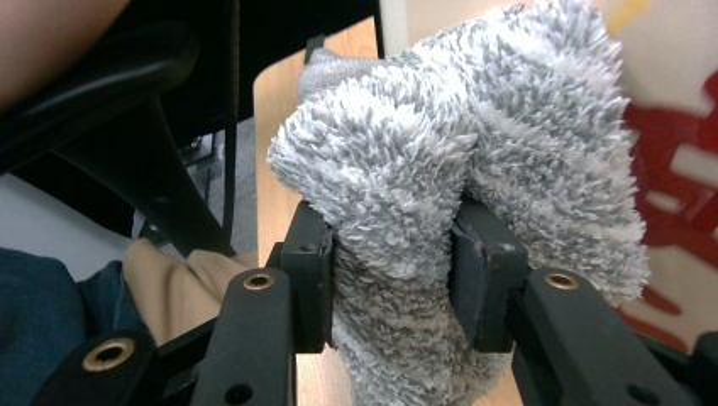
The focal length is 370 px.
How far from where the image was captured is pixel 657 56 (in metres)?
0.08

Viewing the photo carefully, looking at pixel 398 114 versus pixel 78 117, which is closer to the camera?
pixel 398 114

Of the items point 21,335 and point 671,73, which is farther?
point 21,335

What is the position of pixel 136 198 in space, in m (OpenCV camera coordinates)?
(-0.221, -0.004, 0.365)

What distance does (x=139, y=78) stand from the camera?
251 millimetres

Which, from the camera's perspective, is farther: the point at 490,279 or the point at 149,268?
the point at 149,268

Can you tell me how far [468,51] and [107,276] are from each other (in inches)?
12.59

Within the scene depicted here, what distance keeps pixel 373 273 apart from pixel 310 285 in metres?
0.02

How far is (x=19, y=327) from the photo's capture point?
204 mm

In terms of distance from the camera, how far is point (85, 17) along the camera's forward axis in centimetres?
24.0

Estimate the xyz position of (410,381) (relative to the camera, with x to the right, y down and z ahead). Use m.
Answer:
(0.013, 0.046, 0.093)

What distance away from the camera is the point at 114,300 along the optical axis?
0.26 meters

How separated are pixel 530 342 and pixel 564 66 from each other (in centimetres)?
5.7

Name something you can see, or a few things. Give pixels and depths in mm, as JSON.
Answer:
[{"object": "cloth", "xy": [456, 159], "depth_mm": 81}]

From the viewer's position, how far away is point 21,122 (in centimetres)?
26.5

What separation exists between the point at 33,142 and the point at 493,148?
339 millimetres

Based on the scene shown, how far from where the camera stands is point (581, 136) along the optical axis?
0.269ft

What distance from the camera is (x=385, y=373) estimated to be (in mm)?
94
